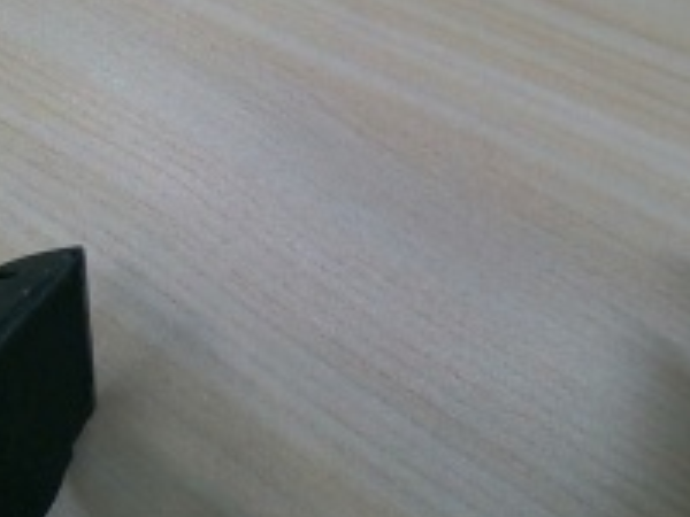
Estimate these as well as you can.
How much distance separates the camera from the surface at (615, 191)? Answer in a sentence.
Answer:
That's 119 mm.
Please tell me the depth of the surface at (70, 136) as seen from the camera. Answer in a sentence.
Answer:
It's about 121 mm away.
From where this photo was taken, how far away is the surface at (612, 422)? Tell me briefly.
Answer:
About 102 mm.
